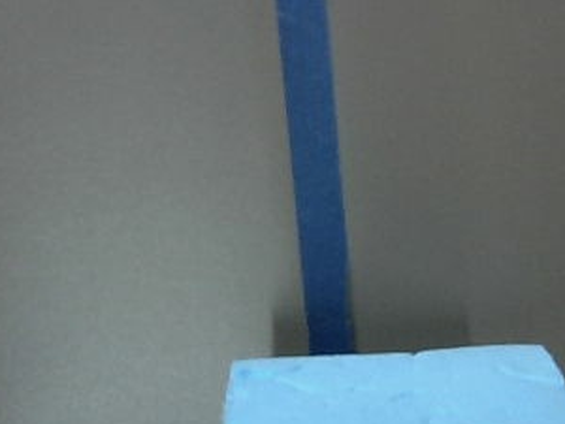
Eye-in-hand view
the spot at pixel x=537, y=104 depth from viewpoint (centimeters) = 17
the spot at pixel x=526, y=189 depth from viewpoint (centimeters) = 18
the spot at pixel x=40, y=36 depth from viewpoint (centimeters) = 18
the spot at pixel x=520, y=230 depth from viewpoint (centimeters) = 18
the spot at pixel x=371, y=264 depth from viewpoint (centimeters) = 18
